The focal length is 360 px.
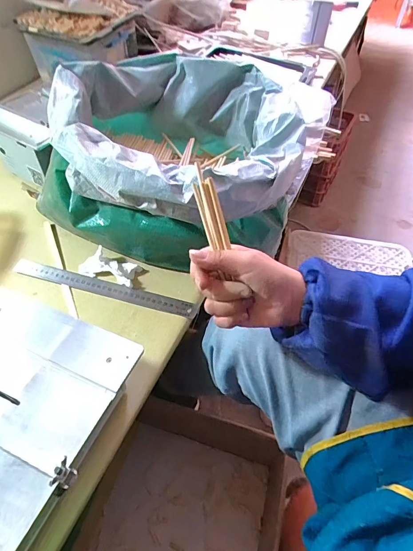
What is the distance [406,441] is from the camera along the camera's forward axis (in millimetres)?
380

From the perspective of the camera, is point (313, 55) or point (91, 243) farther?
point (313, 55)

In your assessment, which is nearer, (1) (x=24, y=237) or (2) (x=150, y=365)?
(2) (x=150, y=365)

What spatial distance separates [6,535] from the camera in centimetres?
31.0

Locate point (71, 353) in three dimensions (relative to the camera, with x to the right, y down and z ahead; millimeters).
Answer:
(-161, 92, 423)

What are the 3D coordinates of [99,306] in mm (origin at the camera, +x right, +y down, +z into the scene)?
(-173, 50, 574)

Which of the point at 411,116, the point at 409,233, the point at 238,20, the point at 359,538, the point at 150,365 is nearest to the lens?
the point at 359,538

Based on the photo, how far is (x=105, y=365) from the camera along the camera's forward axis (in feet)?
1.357

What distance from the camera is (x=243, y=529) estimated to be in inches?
26.58

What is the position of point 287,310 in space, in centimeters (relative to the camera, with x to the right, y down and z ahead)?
(8.4, 3.7, 37.3)

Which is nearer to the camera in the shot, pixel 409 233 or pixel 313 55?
pixel 313 55

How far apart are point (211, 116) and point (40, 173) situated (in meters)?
0.353

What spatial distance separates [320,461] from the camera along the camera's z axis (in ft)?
1.367

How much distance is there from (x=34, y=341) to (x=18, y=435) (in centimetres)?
10.8

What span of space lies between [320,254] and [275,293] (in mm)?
870

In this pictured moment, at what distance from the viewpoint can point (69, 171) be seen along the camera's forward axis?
53.6cm

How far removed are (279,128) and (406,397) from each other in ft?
1.331

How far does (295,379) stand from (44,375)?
29.5 cm

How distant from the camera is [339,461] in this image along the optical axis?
1.321 ft

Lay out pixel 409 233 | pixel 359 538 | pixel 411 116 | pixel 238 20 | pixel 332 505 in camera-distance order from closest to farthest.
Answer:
pixel 359 538 → pixel 332 505 → pixel 238 20 → pixel 409 233 → pixel 411 116

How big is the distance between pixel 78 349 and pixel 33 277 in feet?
0.799

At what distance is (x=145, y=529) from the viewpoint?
2.222 feet

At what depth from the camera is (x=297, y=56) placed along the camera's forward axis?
1.113m
